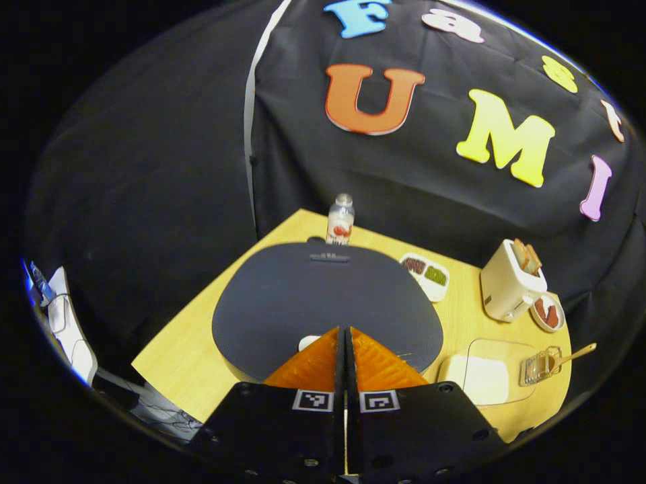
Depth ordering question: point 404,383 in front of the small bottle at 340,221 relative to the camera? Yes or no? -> yes
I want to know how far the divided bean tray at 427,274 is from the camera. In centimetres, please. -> 50.1 centimetres
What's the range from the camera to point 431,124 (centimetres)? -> 49.5 centimetres
